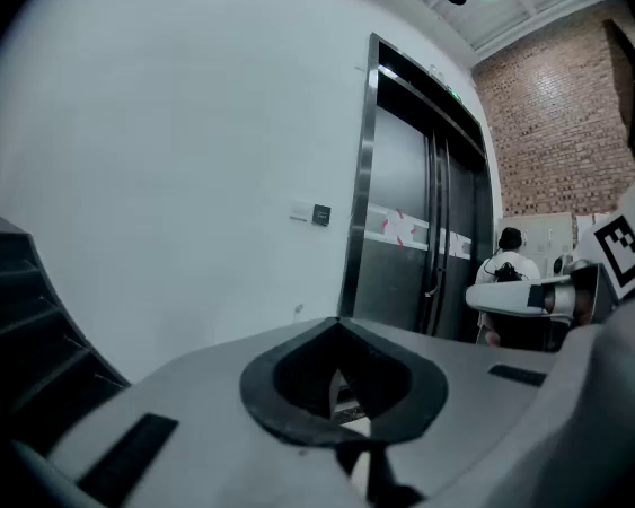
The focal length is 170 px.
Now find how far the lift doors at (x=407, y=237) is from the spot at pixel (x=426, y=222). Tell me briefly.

About 29.0 cm, straight-line.

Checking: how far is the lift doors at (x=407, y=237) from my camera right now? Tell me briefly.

Maybe 121.0 cm.

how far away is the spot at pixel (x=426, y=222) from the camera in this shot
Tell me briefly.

Around 128.3 cm.

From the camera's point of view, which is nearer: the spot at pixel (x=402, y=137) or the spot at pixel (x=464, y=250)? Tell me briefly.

The spot at pixel (x=402, y=137) is closer to the camera.

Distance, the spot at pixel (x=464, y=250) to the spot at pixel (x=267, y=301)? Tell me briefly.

About 206.0 cm apart.

